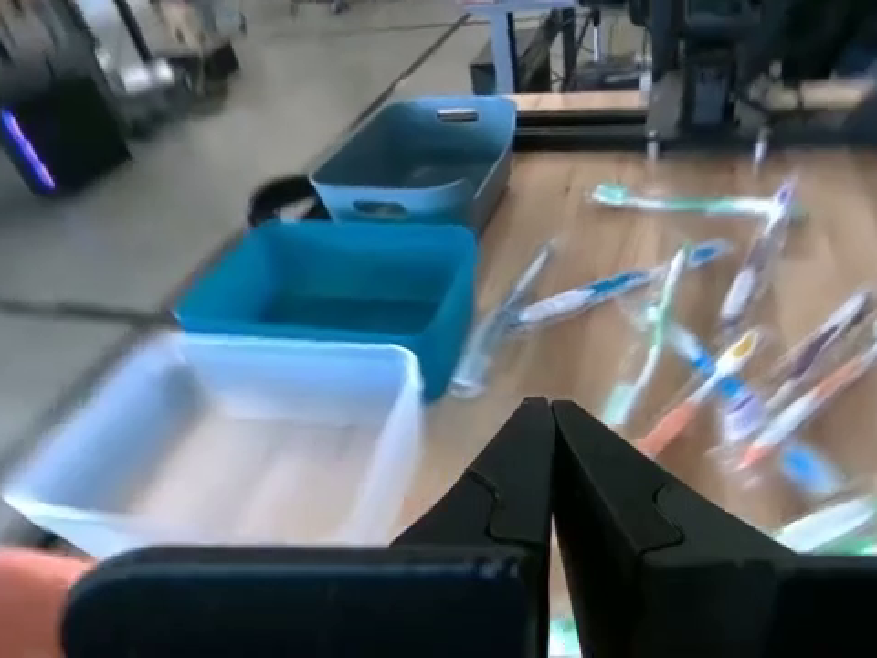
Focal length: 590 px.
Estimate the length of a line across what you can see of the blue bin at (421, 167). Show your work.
Actual span ≈ 16.2 cm
Edge pixels: (339, 151), (508, 167)
Span in the image = √((508 − 339)² + (167 − 151)²) = 170 px
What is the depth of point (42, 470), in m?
0.309
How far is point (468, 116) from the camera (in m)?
0.633
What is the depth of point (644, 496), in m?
0.069
